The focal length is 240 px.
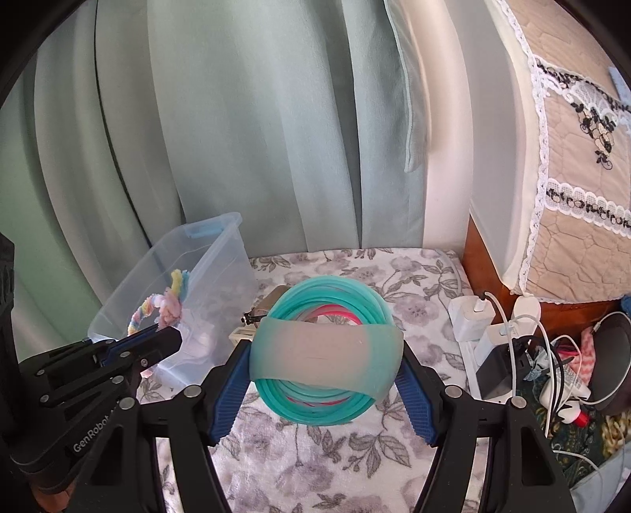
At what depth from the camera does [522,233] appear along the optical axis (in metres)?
0.198

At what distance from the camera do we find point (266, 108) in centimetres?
30.9

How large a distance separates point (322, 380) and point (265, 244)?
455 mm

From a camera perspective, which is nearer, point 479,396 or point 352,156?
point 479,396

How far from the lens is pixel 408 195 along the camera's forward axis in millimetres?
390

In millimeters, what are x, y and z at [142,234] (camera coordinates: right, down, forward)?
(-398, -98, 437)

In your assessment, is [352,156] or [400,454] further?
[352,156]

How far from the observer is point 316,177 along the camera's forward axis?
373mm

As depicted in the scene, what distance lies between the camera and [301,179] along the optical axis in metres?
0.378

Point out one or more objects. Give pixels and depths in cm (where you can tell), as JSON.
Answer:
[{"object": "wide band", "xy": [327, 351]}, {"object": "bin", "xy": [213, 253], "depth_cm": 31.1}]

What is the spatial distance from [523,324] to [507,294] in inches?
2.45

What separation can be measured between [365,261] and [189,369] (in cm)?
36.4

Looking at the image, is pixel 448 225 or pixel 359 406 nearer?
pixel 359 406

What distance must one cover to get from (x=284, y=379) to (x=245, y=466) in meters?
0.239

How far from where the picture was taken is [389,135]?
12.12 inches

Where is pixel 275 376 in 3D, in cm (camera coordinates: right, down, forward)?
(-1.7, 4.0, 9.2)

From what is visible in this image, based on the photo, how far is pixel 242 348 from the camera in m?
0.099

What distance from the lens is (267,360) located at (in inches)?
3.81
